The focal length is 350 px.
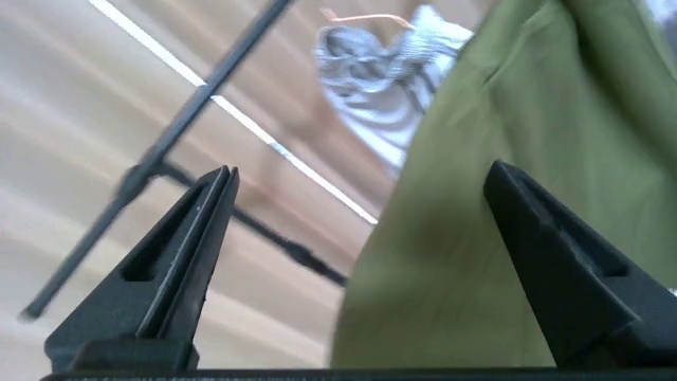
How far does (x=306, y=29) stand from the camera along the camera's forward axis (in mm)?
672

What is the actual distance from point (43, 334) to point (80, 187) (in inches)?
12.28

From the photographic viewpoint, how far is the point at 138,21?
56.7 cm

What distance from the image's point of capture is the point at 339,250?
88.4 centimetres

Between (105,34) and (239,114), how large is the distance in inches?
9.63

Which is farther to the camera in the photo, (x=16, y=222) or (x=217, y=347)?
(x=217, y=347)

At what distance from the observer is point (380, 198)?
869 millimetres

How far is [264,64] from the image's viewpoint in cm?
66.6

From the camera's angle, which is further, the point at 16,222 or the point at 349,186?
the point at 349,186

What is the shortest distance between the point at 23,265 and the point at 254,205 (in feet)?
1.39

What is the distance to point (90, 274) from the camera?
0.66 meters

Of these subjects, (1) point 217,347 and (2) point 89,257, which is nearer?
(2) point 89,257

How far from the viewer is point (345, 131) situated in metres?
0.78

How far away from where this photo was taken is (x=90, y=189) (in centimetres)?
61.5

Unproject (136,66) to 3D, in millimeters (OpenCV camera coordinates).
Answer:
(-341, -210, 585)

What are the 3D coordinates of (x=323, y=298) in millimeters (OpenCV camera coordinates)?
(-33, 292, 908)

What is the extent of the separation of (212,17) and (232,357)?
778mm

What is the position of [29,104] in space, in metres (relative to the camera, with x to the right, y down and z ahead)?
(-0.486, -0.133, 0.539)

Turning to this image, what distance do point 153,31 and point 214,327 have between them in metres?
0.64

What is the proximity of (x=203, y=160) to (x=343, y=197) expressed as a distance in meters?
0.32

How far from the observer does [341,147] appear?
0.78 metres
